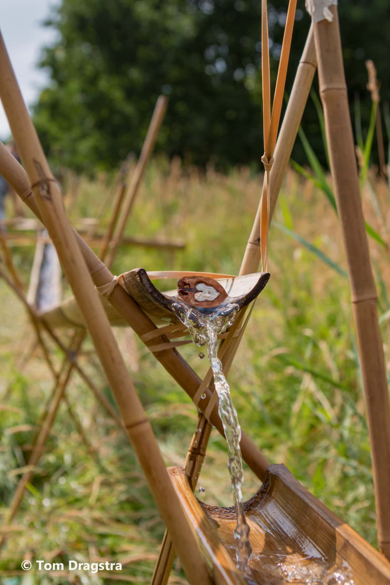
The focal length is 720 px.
> Please tell me the depth of the bamboo trough at <154, 297> as seen from the camera.
95.7 cm
> Quick check: how far is the bamboo trough at <154, 297> from the point at <178, 368>?
12.5 cm
> Which one is closer up, the point at <29, 150> or the point at <209, 395>?
The point at <29, 150>
> Depth reading at the point at <178, 368>?
102.5 cm
> Quick one: depth of the point at <142, 427>?
79.7 cm
> How far apart are the point at <142, 427> and the point at <209, 395> in real space, point to point?
26.3 cm
